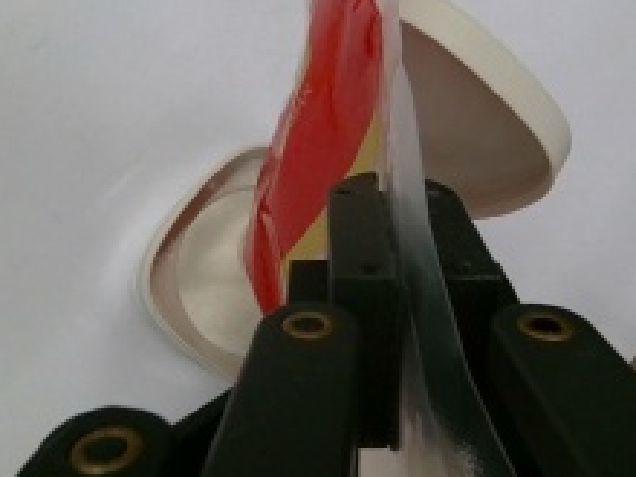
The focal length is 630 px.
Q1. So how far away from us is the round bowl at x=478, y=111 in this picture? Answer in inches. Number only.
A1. 6.0

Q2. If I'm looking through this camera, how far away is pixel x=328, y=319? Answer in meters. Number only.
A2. 0.076

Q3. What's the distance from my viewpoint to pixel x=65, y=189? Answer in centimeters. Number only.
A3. 28.1

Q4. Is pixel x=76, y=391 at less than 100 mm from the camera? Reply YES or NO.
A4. NO

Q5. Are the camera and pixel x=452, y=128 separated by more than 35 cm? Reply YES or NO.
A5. NO

